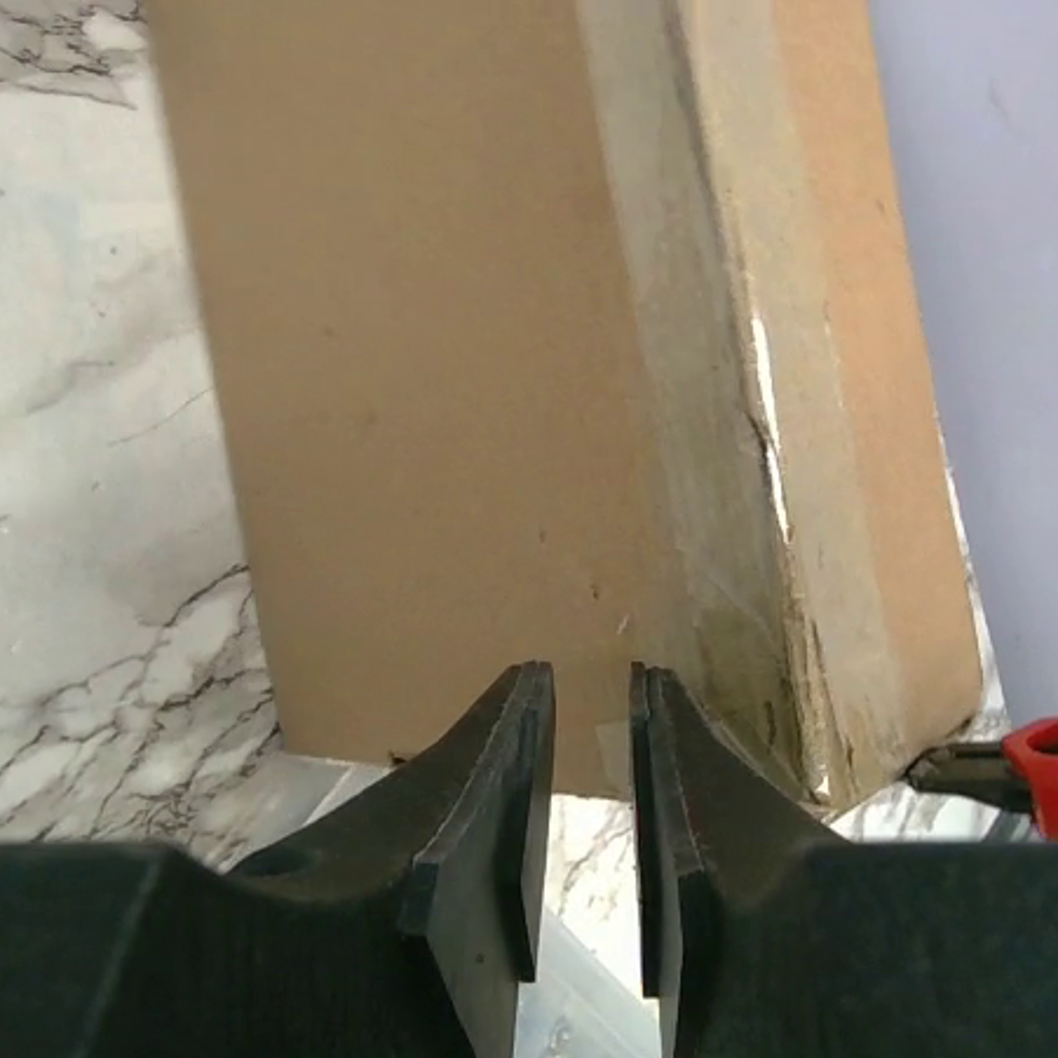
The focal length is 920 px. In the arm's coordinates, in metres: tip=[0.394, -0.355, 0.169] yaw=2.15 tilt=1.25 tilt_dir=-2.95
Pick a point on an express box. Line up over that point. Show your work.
Express box: at (416, 350)
Spot straight below the gripper: (191, 717)
Offset right in the image ≈ -0.006 m, ignoring height (the point only appears right of the landing spot because of the viewpoint)
Offset up in the image ≈ 0.072 m
Image right, in the arm's axes = (cos(yaw), sin(yaw)) = (cos(2.15), sin(2.15)) = (-0.547, 0.837)
Image up, in the arm's axes = (-sin(yaw), cos(yaw)) = (-0.837, -0.547)
Move = offset right × image right + offset up × image up = -0.006 × (-0.547, 0.837) + 0.072 × (-0.837, -0.547) = (-0.057, -0.044) m
Target = tip + move = (0.394, -0.355) + (-0.057, -0.044) = (0.337, -0.399) m
Distance to move = √((-0.057)² + (-0.044)²) = 0.072 m
Already lined up (within 0.02 m)? 0.072 ≥ 0.02, so no
